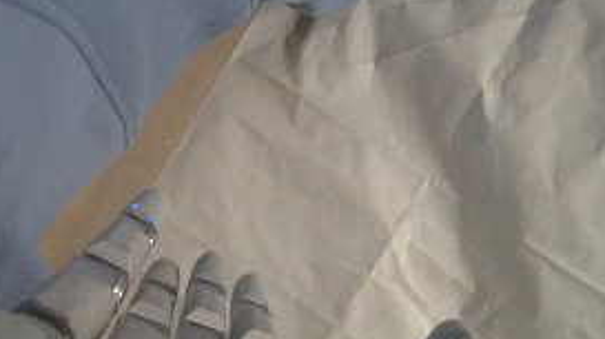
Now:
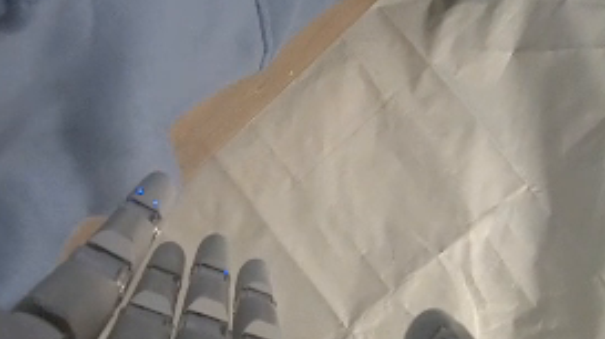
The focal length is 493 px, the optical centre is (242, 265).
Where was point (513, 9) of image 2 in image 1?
[361, 24]
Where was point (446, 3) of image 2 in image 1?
[300, 35]
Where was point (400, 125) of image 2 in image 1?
[292, 160]
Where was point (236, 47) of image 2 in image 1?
[87, 131]
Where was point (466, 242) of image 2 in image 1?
[391, 252]
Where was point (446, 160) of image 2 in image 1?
[346, 180]
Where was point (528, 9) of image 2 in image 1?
[375, 20]
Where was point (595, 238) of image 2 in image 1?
[505, 209]
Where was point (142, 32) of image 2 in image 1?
out of view
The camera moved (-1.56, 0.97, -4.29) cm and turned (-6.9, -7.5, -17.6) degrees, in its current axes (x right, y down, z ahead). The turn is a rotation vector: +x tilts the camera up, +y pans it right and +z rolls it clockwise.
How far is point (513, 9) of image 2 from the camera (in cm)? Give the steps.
Match in image 1: (361, 24)
Lens distortion: small, but non-square pixels can throw off triangulation
Depth by eye ~ 52.9 cm
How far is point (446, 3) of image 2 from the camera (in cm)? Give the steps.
Match in image 1: (300, 35)
Lens distortion: small, but non-square pixels can throw off triangulation
Depth by eye ~ 54.4 cm
